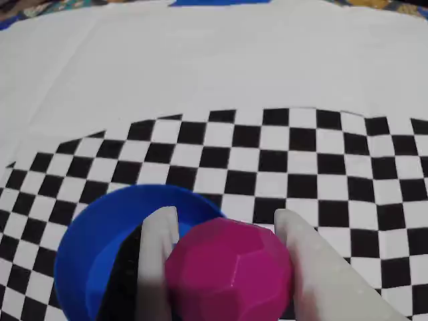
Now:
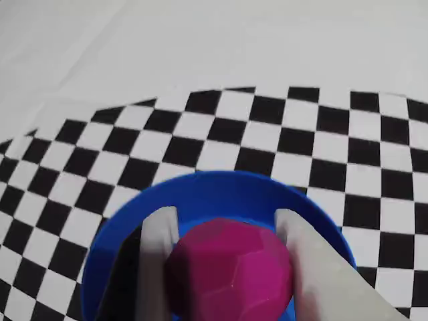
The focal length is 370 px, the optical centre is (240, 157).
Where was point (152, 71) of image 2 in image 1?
[102, 106]
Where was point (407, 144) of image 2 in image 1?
[313, 150]
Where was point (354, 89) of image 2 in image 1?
[266, 107]
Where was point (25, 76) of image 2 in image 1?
[1, 116]
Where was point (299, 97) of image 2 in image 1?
[218, 119]
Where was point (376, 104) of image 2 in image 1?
[286, 118]
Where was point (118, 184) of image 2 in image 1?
[79, 202]
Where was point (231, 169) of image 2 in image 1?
[162, 184]
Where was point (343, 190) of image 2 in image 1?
[253, 195]
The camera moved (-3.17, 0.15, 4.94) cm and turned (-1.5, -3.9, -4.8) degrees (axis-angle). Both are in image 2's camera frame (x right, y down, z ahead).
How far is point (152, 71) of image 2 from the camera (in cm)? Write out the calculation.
Same point in image 1: (102, 106)
Lens distortion: too large to triangulate
Estimated depth ≈ 25.0 cm
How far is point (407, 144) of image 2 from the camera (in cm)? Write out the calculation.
Same point in image 1: (313, 150)
Lens distortion: too large to triangulate
Estimated depth ≈ 20.1 cm
